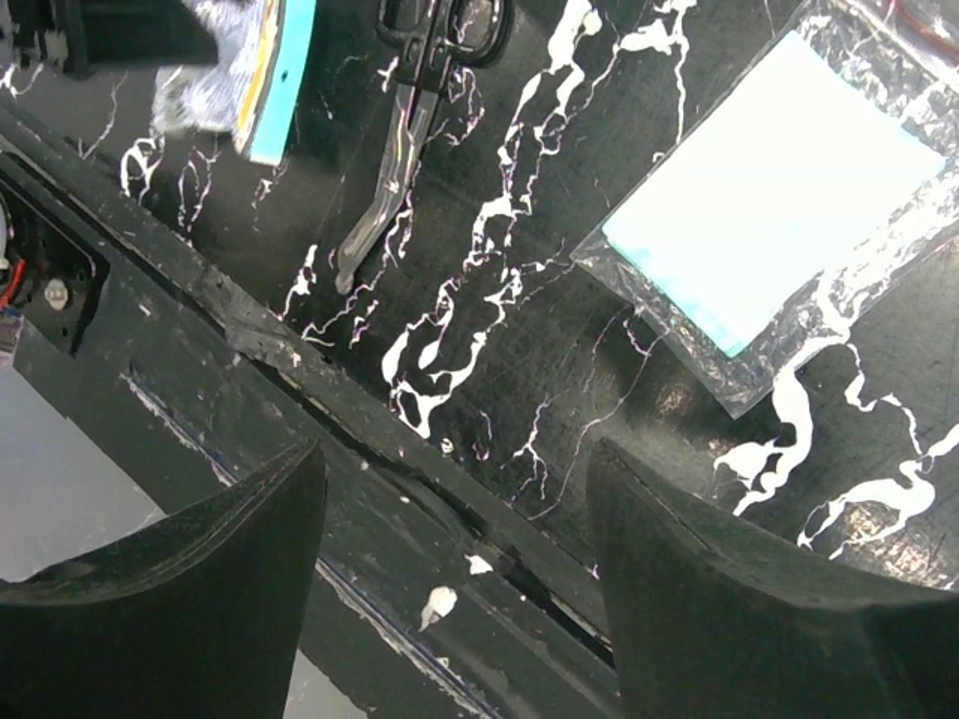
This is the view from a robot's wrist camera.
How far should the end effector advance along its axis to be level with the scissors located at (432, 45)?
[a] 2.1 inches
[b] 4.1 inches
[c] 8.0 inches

[c]

